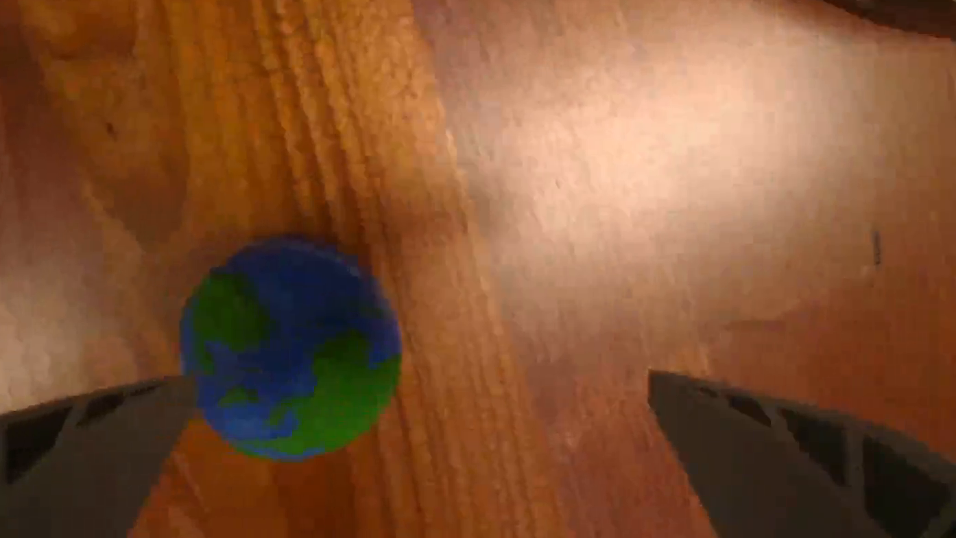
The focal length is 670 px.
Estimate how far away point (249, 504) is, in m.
0.24
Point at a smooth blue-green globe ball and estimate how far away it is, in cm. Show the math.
Pixel: (291, 350)
Endpoints: (248, 247), (334, 449)
Size in pixels = √((334 − 248)² + (449 − 247)²) = 220 px
Real size ≈ 6.1 cm
Distance = focal length × real size / size in pixels = 670 × 6.1 / 220 = 18.6 cm
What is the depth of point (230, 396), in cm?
17.1
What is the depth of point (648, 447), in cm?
24.3
